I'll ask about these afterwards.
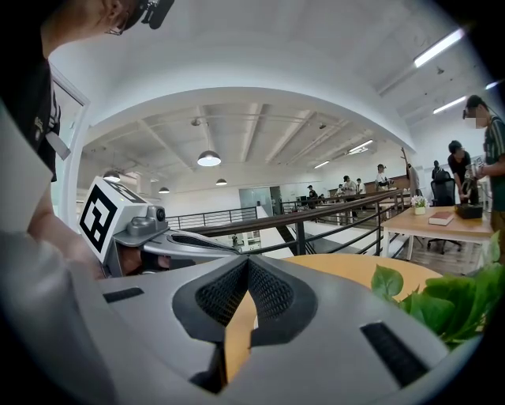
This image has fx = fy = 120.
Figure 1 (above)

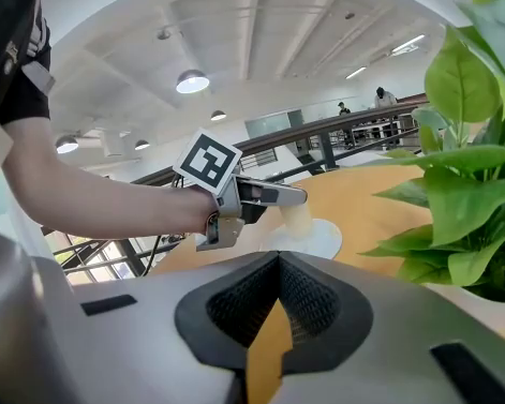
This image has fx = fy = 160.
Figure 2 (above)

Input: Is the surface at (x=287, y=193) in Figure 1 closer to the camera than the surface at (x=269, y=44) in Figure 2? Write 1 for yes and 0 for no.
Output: 0
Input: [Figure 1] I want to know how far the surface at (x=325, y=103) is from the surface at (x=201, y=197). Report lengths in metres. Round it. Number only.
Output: 6.0
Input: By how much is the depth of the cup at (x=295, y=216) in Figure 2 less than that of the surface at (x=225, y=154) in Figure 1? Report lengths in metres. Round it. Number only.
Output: 5.3
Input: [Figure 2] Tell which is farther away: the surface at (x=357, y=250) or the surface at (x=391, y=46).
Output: surface at (x=391, y=46)
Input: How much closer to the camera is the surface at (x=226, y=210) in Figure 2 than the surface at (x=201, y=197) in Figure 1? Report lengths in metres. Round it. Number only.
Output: 5.7
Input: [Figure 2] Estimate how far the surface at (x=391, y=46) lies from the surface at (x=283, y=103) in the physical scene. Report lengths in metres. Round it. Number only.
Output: 4.8
